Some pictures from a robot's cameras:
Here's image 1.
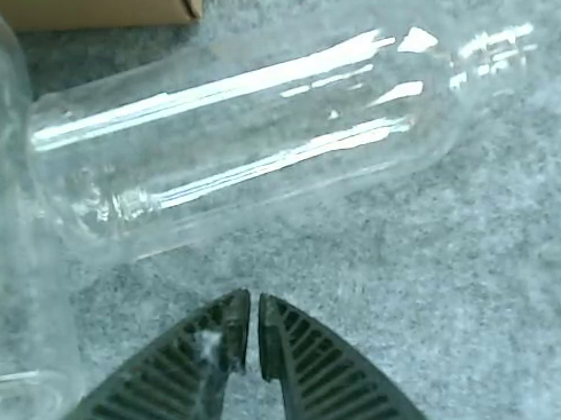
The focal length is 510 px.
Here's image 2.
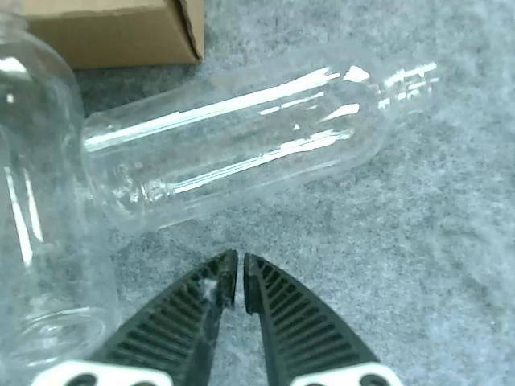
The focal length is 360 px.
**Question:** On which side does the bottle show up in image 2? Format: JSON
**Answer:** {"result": "left"}

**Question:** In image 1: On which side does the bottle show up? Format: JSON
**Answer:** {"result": "left"}

